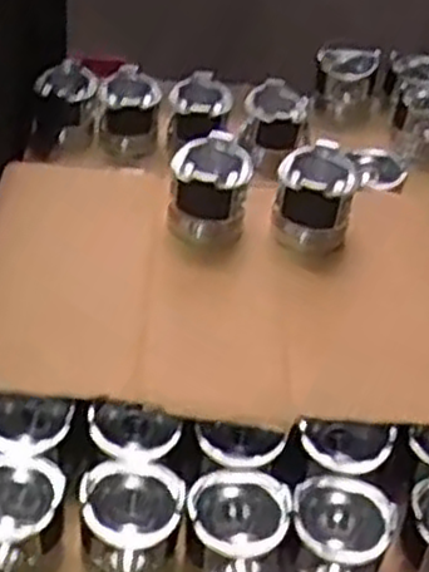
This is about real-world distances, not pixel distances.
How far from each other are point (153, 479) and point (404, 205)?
51.7 cm

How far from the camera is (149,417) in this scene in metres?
0.840

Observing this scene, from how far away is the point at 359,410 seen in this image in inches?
41.92

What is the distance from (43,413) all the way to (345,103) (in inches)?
30.01

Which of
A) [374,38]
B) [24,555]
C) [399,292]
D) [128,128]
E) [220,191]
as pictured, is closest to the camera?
[24,555]

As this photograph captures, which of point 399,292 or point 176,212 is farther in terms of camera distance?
point 399,292

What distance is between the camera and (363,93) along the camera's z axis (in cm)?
139.2

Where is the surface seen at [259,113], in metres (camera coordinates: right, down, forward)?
(0.059, -0.233, 1.247)

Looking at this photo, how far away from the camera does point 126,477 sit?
0.781 metres

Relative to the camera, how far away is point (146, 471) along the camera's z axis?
30.88 inches

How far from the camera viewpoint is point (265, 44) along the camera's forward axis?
1.657 m

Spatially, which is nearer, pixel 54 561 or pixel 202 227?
pixel 54 561

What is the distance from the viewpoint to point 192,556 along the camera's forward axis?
0.770 metres

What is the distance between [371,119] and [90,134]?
17.27 inches

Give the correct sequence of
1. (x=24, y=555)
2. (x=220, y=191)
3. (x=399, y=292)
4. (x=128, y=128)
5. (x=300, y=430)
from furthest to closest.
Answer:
1. (x=128, y=128)
2. (x=399, y=292)
3. (x=220, y=191)
4. (x=300, y=430)
5. (x=24, y=555)

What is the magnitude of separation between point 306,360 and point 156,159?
1.277ft

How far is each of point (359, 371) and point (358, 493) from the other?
27.5cm

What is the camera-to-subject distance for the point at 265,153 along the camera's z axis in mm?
1237

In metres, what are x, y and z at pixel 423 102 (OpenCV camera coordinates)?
(0.305, -0.269, 1.366)

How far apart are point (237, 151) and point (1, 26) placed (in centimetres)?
41.9

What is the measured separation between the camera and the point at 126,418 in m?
0.844

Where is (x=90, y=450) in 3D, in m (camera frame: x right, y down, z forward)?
(-0.107, 0.142, 0.788)

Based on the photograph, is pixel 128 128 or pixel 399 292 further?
pixel 128 128
